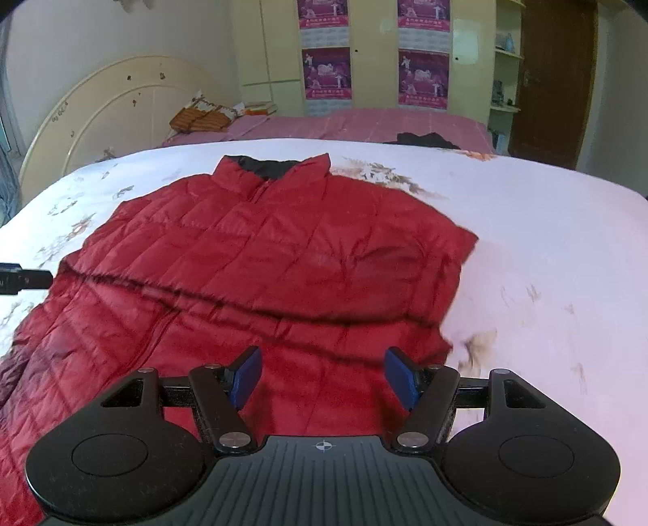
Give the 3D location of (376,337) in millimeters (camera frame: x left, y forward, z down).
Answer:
(-39, 219, 42)

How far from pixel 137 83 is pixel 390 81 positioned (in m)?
1.717

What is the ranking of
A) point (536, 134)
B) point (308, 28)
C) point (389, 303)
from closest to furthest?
point (389, 303), point (308, 28), point (536, 134)

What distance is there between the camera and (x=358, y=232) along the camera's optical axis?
0.318 m

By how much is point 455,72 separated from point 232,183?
2.155 meters

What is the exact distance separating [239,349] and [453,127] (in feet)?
5.414

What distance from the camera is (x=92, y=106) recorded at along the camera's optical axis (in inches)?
37.61

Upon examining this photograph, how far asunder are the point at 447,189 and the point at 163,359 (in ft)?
1.336

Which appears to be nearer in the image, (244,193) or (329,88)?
(244,193)

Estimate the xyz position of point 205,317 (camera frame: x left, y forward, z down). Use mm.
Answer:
(101, 242, 32)

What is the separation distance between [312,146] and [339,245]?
0.328 meters

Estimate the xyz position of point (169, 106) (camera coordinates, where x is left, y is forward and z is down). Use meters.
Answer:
(0.941, 1.439, -1.060)

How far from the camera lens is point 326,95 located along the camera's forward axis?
204.5 centimetres

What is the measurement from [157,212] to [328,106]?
2173 mm

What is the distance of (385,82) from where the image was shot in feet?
6.116

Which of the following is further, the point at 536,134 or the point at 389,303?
the point at 536,134

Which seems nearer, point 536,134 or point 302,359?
point 302,359

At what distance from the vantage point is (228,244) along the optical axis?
1.040 feet

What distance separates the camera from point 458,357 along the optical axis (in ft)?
0.686

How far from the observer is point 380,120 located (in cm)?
148.4

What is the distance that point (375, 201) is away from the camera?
359 millimetres

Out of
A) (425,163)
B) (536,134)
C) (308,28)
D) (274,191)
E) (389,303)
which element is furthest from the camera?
(536,134)

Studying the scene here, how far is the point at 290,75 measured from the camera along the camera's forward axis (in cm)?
197.3
